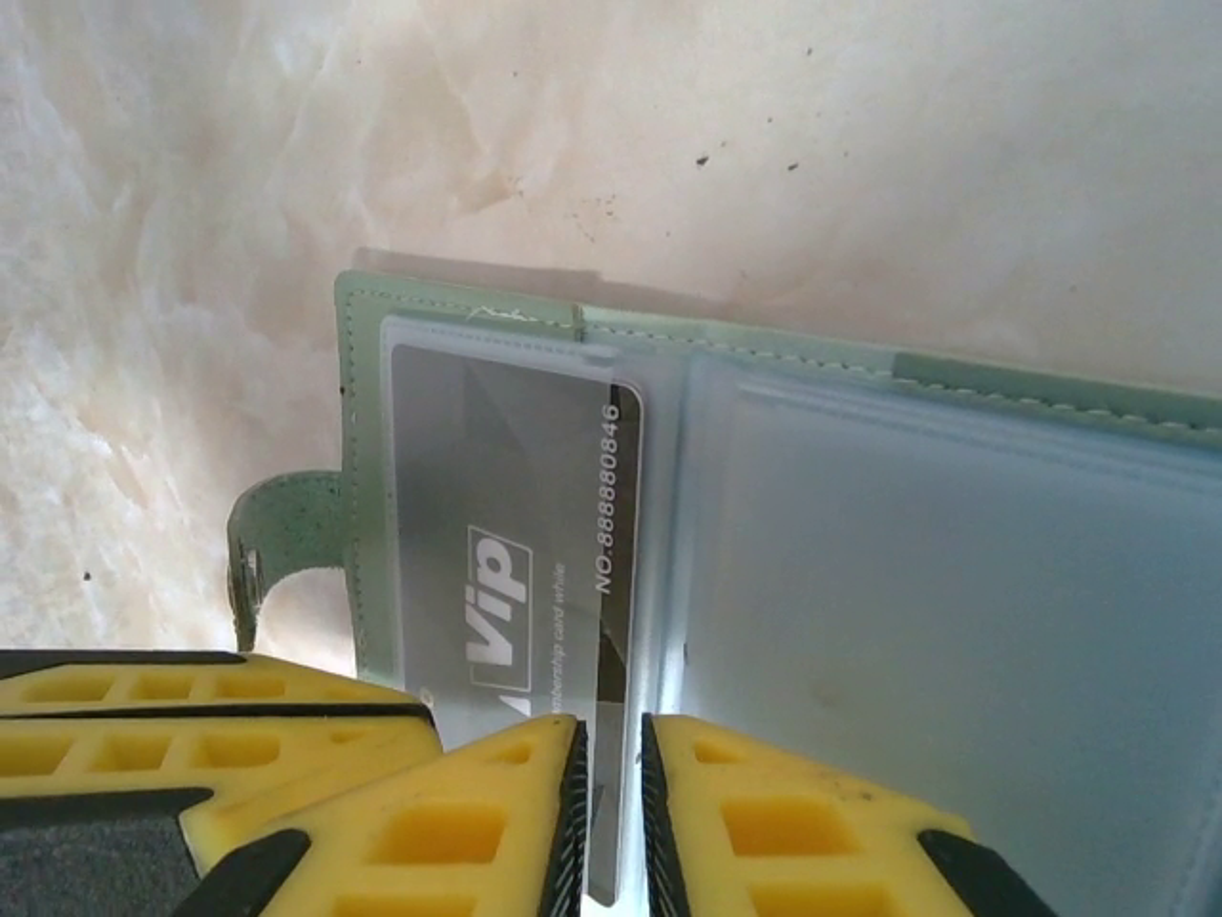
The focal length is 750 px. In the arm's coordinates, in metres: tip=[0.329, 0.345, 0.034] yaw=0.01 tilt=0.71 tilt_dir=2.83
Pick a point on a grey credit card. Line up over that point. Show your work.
Grey credit card: at (516, 457)
Spot straight below the gripper: (699, 688)
Error right in the image: about -0.034 m
Error up in the image: about 0.029 m
Image right, in the arm's axes = (cos(yaw), sin(yaw)) = (cos(0.01), sin(0.01)) = (1.000, 0.010)
Image up, in the arm's axes = (-sin(yaw), cos(yaw)) = (-0.010, 1.000)
Move = error right * image right + error up * image up = -0.034 * (1.000, 0.010) + 0.029 * (-0.010, 1.000) = (-0.034, 0.029) m
New position = tip + move = (0.329, 0.345) + (-0.034, 0.029) = (0.295, 0.374) m
Distance to move = sqrt((-0.034)^2 + 0.029^2) = 0.045 m
Already lined up (within 0.02 m)? 0.045 >= 0.02, so no
